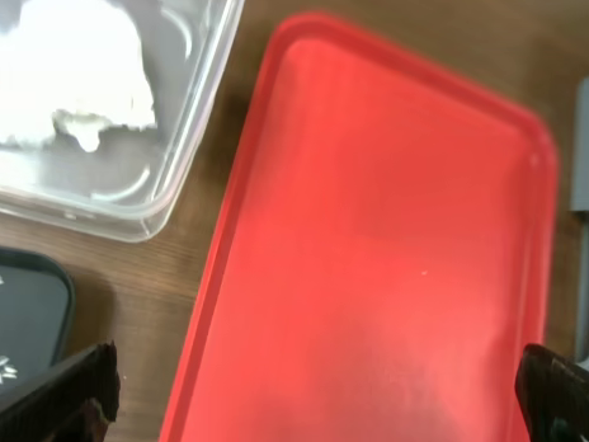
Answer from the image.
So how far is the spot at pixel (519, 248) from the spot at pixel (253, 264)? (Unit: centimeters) 25.4
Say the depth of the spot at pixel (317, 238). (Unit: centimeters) 31.3
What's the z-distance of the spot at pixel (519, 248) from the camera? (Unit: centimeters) 37.4
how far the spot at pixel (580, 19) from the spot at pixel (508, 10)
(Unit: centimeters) 8.4
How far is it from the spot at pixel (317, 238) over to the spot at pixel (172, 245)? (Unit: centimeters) 10.4
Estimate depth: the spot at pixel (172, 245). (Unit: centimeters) 28.2
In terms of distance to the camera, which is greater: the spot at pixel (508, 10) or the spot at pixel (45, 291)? spot at pixel (508, 10)
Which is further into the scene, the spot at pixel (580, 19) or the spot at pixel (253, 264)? spot at pixel (580, 19)
